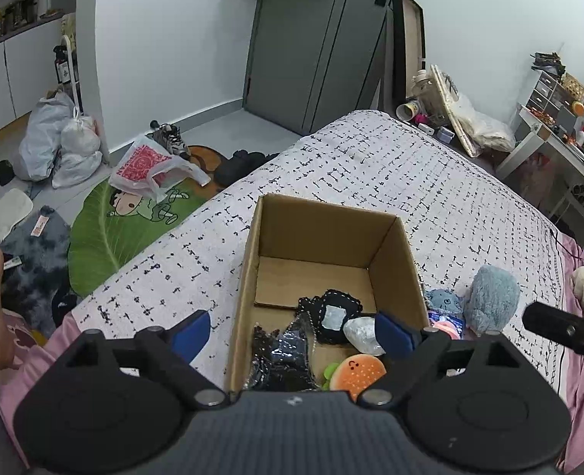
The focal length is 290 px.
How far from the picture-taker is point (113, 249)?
0.813 metres

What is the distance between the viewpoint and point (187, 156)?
1.155 meters

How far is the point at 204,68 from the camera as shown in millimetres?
1223

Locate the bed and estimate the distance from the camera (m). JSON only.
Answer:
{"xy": [373, 174], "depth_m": 0.518}

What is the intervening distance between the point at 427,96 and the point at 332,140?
58.5cm

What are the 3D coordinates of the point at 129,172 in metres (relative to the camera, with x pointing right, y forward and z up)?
(-0.625, 0.948, 0.252)

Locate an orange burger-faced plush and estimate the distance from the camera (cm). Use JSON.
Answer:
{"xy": [358, 373], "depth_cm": 23.2}

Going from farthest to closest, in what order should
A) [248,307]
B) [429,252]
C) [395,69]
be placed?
[395,69], [429,252], [248,307]

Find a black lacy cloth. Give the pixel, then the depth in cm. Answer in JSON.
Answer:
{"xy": [331, 312], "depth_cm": 28.6}

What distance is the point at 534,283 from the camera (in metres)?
0.377

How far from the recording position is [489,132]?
0.760 m

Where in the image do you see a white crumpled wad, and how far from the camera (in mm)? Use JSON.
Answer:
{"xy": [363, 333], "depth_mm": 253}

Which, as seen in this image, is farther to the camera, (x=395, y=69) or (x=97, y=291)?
(x=395, y=69)

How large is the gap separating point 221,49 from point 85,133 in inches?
31.65

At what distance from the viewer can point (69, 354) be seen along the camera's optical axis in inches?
2.54

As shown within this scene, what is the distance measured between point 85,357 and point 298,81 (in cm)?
157.5

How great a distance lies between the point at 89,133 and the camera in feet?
3.028

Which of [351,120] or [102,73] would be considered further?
[102,73]

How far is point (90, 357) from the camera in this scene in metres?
0.072

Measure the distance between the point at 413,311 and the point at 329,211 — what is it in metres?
0.133

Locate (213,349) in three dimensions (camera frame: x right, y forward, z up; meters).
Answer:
(-0.077, 0.259, -0.110)

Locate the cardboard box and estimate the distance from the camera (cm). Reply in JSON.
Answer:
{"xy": [327, 235], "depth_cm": 32.2}
